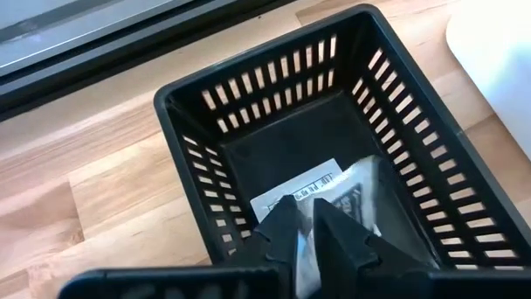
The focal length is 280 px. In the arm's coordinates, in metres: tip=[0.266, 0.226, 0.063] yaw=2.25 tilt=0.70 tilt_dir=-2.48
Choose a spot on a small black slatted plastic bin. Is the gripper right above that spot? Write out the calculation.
Small black slatted plastic bin: at (325, 95)
Going straight down, the gripper lands at: (299, 226)
Error right in the picture ~ 0.017 m
Error up in the picture ~ 0.076 m
Picture right, in the arm's axes = (cos(yaw), sin(yaw)) = (cos(2.25), sin(2.25)) = (-0.628, 0.778)
Picture up, in the arm's axes = (-sin(yaw), cos(yaw)) = (-0.778, -0.628)
Move = error right * picture right + error up * picture up = 0.017 * (-0.628, 0.778) + 0.076 * (-0.778, -0.628) = (-0.070, -0.035) m
Target = tip + move = (0.266, 0.226) + (-0.070, -0.035) = (0.196, 0.191) m
Length of the move = sqrt((-0.070)**2 + (-0.035)**2) = 0.078 m
Lined up (within 0.02 m)? 0.078 >= 0.02, so no
